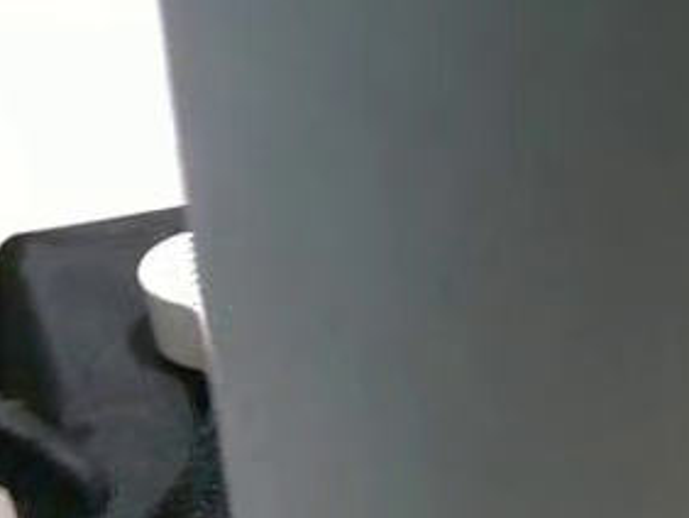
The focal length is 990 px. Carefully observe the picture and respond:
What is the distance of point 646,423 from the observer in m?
0.048

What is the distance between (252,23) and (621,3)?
0.019 meters

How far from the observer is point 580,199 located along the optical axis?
0.146ft

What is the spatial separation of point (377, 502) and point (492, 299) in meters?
0.015

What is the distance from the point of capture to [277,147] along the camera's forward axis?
0.170 feet

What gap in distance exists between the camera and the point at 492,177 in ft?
0.149

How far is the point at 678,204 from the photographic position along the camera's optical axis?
0.043 m

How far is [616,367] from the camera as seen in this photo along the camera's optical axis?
4.7cm

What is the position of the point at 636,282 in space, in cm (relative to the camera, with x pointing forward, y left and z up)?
(4.5, -1.4, -0.1)

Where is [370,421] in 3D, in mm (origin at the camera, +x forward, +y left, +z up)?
(54, -2, -9)

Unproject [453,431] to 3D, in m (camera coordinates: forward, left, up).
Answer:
(0.051, -0.006, -0.009)

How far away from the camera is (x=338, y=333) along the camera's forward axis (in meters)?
0.053

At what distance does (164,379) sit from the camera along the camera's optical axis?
16.89 inches

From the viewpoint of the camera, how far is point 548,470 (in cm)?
5.0
